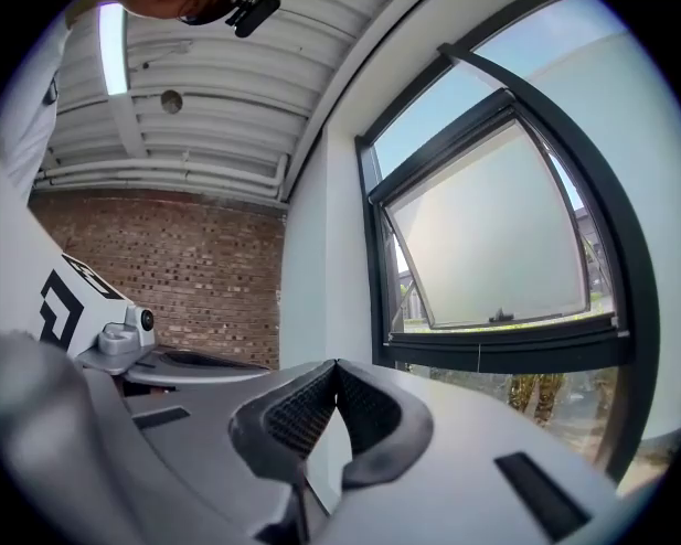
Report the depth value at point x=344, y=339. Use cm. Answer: 67.1 cm
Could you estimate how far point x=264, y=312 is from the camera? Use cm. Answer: 152.8 cm
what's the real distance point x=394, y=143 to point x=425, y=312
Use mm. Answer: 1132 mm
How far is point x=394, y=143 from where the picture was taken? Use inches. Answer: 38.1 in
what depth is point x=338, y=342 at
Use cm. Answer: 65.2 cm
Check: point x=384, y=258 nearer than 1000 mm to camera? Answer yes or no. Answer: yes
